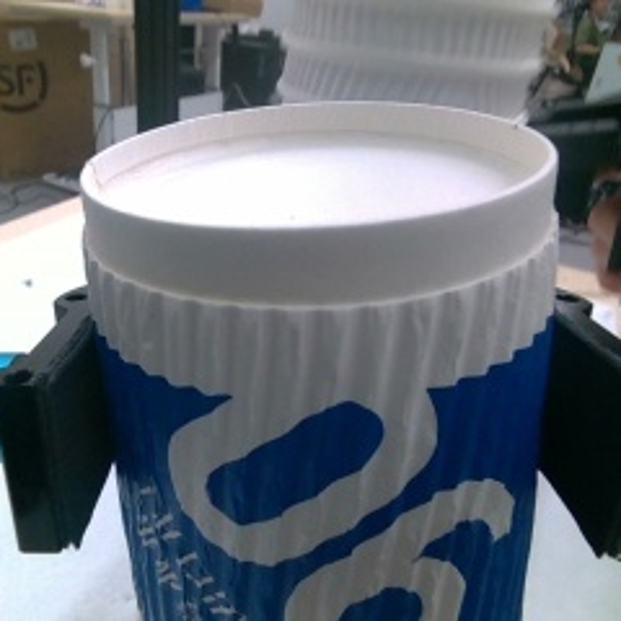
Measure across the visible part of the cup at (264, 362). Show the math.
Physical span ≈ 6.0 cm
Edge pixels: (102, 362), (544, 362)
Span in the image = 544 − 102 = 442 px
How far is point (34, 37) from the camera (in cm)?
240.6
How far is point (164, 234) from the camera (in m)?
0.062
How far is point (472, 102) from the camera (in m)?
0.163
